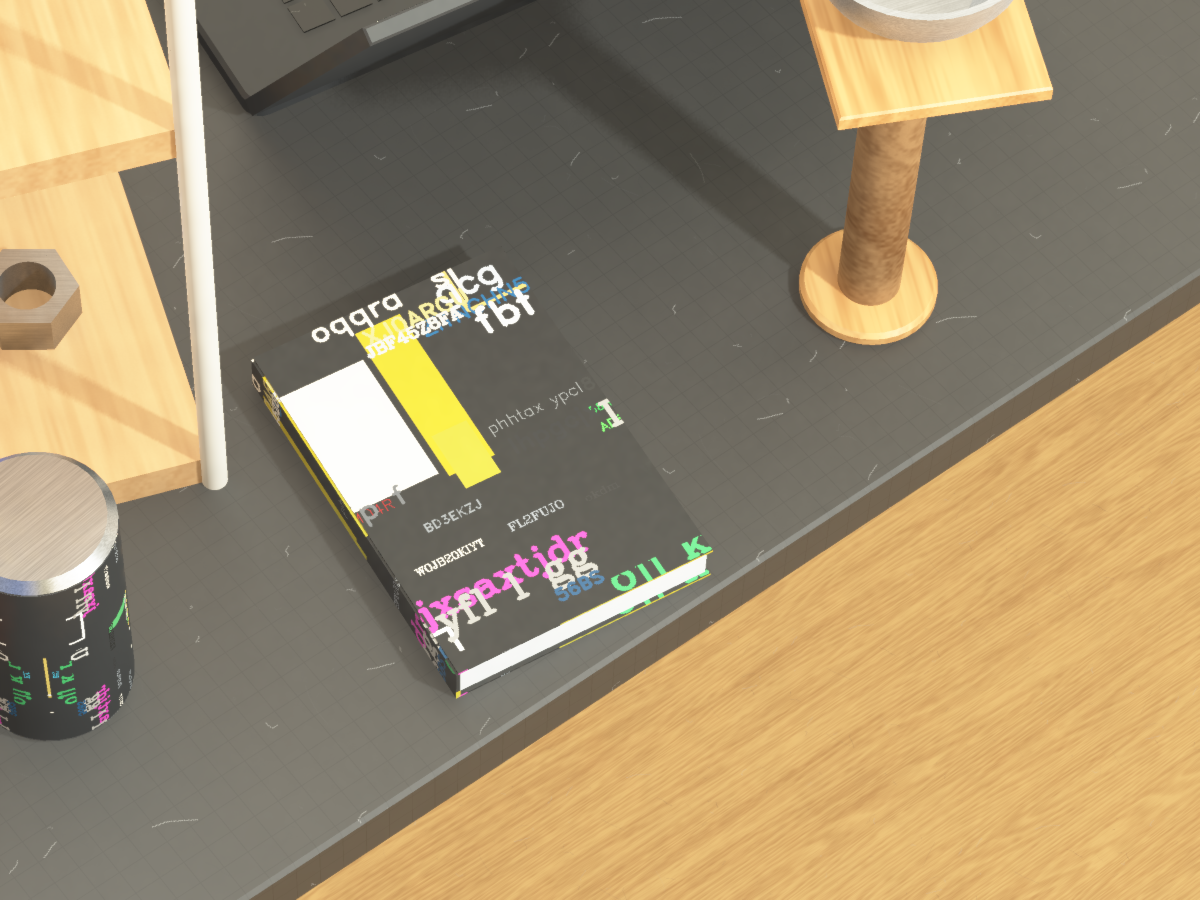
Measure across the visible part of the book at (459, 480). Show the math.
True size ≈ 12.5 cm
Edges: (358, 546), (600, 389)
Size in pixels = sqrt((600 - 358)^2 + (546 - 389)^2) = 288 px
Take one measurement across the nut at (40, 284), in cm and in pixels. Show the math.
True size ≈ 4.3 cm
Edges: (40, 249), (40, 349)
Size in pixels = 349 - 249 = 100 px
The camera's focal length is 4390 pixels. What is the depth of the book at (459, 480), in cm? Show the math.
Distance = focal length * true size / size in pixels = 4390 * 12.5 / 288 = 190.5 cm
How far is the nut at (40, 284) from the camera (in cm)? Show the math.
Distance = focal length * true size / size in pixels = 4390 * 4.3 / 100 = 188.8 cm
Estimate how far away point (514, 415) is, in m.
1.855
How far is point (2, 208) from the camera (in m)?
1.908
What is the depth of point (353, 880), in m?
2.746
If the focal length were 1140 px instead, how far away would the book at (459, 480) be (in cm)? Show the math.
Distance = focal length * true size / size in pixels = 1140 * 12.5 / 288 = 49.5 cm
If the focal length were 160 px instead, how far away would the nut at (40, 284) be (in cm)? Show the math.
Distance = focal length * true size / size in pixels = 160 * 4.3 / 100 = 6.9 cm
